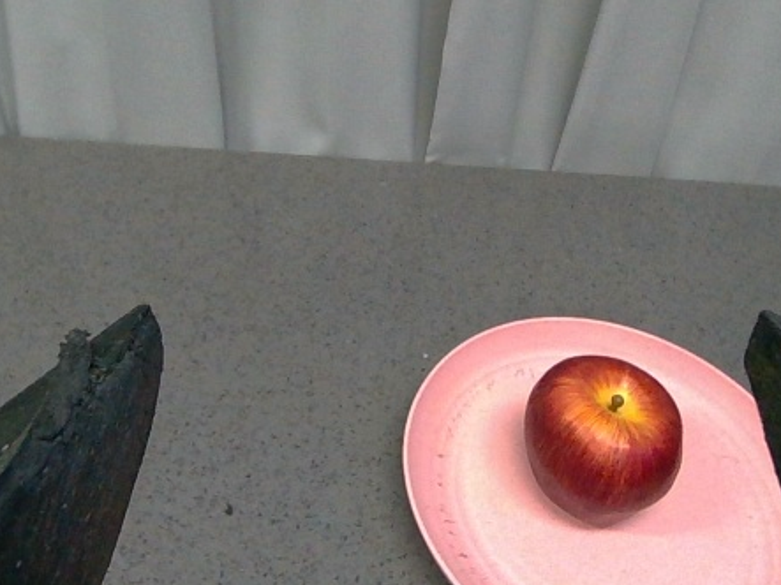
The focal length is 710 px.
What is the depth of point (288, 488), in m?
0.388
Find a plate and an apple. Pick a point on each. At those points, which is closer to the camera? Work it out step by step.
Plate: at (471, 476), depth ~ 39.3 cm
Apple: at (602, 436), depth ~ 34.2 cm
Depths: 34.2 < 39.3
Answer: apple
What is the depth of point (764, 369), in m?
0.094
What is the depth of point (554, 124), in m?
0.679
